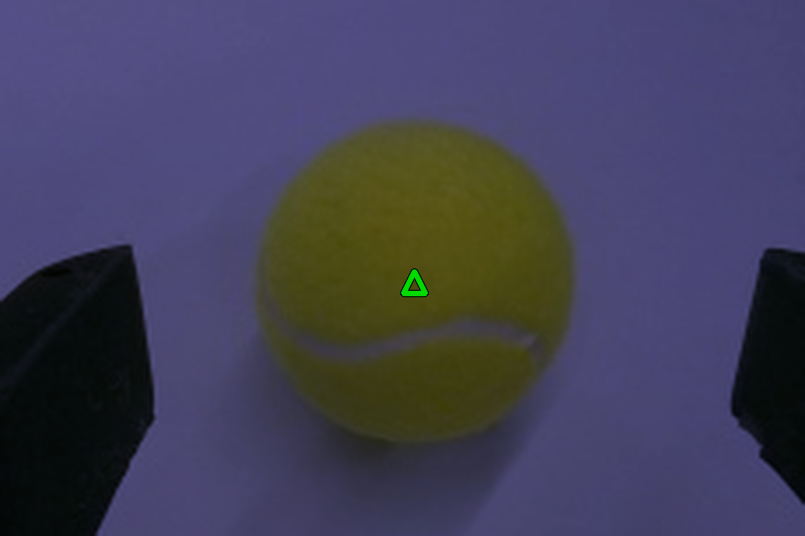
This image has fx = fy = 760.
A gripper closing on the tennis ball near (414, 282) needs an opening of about 6cm.
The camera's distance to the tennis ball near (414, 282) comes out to 13cm.
